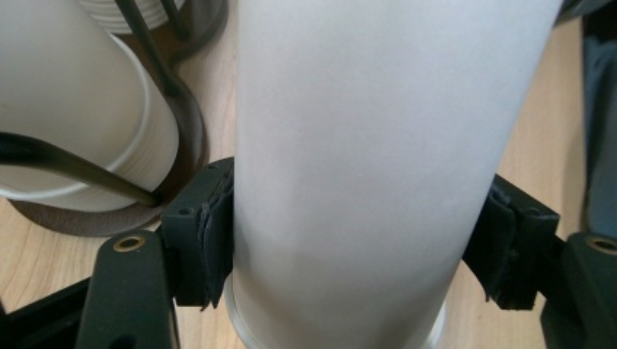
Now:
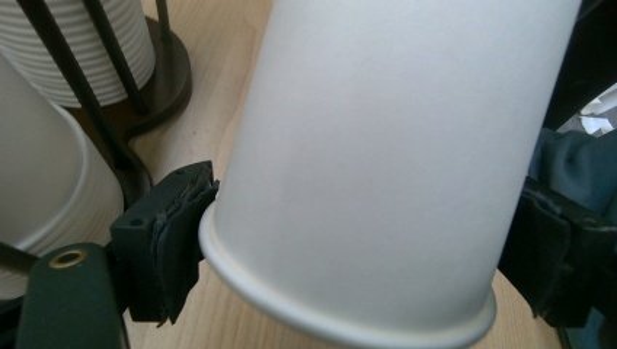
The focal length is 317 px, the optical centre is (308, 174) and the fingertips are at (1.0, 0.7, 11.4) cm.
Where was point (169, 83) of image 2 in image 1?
[206, 4]
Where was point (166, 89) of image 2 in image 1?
[203, 11]
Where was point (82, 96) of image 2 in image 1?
[138, 32]
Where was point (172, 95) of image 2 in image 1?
[210, 17]
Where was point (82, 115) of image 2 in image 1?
[133, 43]
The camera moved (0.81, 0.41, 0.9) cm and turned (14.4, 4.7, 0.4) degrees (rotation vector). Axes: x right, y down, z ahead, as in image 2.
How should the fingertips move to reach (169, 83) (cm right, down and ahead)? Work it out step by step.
Same point in image 1: (206, 4)
Lens distortion: small
With the camera's turn undone = (206, 4) rotated by (-14.4, -4.7, -0.4) degrees = (187, 94)
Shift in x = 187 − 169 = 18 px
Pixels from centre = 187 − 308 = -121 px
Depth = (focal length × move right − pixels from centre × move ahead) ÷ shift = (317 × 0.81 − (-121) × 0.9) ÷ 18 = (256.77 − (-108.9)) ÷ 18 = 365.67 ÷ 18 = 20.3 cm
Right of the camera = (x − centre x) × depth ÷ focal length = (169 − 308) × 20.3 ÷ 317 = -8.9 cm
Down from the camera = (y − centre y) × depth ÷ focal length = (83 − 174) × 20.3 ÷ 317 = -5.8 cm
From the fingertips = (right, down, depth) − fingertips = (-8.9, -5.8, 20.3) − (1.0, 0.7, 11.4) = (-9.9, -6.5, 8.9) cm
Would the fingertips close on that exact spot? no
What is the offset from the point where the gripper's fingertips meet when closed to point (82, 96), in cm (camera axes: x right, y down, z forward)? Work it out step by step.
Same point in image 1: (138, 32)
Lens distortion: small
With the camera's turn undone = (138, 32) rotated by (-14.4, -4.7, -0.4) degrees = (117, 117)
Shift in x = 117 − 82 = 35 px
Pixels from centre = 117 − 308 = -191 px
Depth = (focal length × move right − pixels from centre × move ahead) ÷ shift = (317 × 0.81 − (-191) × 0.9) ÷ 35 = (256.77 − (-171.9)) ÷ 35 = 428.67 ÷ 35 = 12.2 cm
Right of the camera = (x − centre x) × depth ÷ focal length = (82 − 308) × 12.2 ÷ 317 = -8.7 cm
Down from the camera = (y − centre y) × depth ÷ focal length = (96 − 174) × 12.2 ÷ 317 = -3.0 cm
From the fingertips = (right, down, depth) − fingertips = (-8.7, -3.0, 12.2) − (1.0, 0.7, 11.4) = (-9.7, -3.7, 0.8) cm
Would the fingertips close on that exact spot? no
